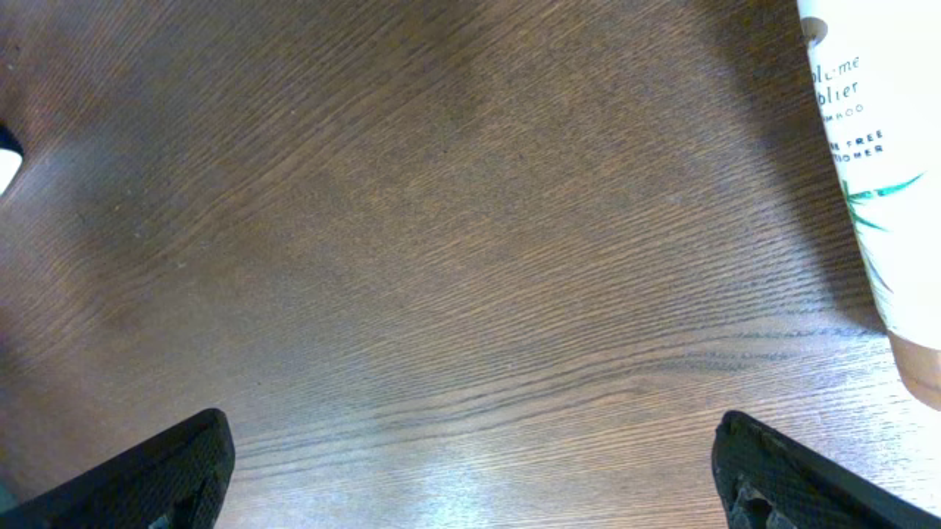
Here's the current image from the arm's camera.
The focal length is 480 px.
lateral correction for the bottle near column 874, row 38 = right
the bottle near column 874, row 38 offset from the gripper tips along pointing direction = 0.060 metres
